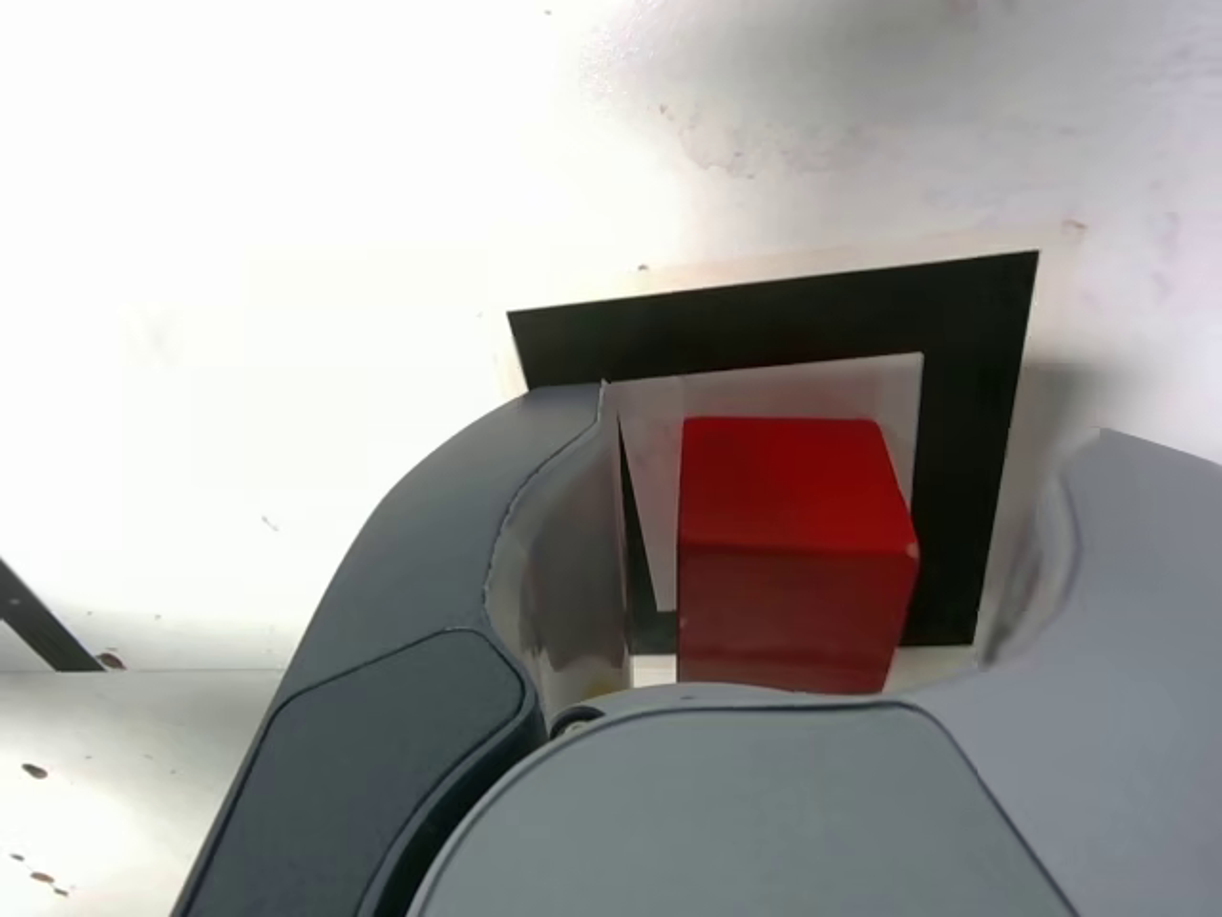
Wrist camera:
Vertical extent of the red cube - 43 mm
